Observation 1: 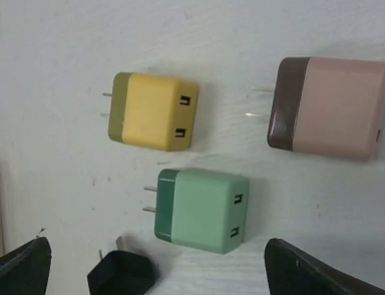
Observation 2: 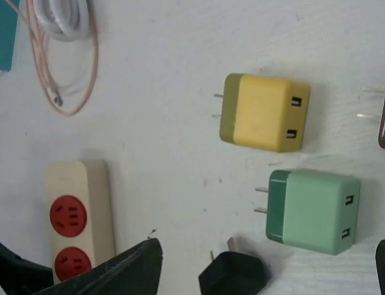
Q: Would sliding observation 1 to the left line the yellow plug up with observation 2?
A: no
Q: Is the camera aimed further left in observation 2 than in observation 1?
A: yes
